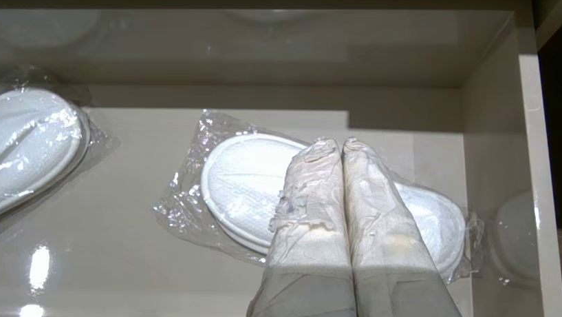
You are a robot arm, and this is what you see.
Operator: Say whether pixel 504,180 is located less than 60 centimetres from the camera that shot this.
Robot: yes
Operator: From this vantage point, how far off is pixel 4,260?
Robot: roughly 49.2 centimetres
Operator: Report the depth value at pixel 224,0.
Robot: roughly 37.1 centimetres
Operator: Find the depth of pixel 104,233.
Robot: roughly 49.3 centimetres
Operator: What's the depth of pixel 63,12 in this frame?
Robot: roughly 39.5 centimetres
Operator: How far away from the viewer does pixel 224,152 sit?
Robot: roughly 47.7 centimetres
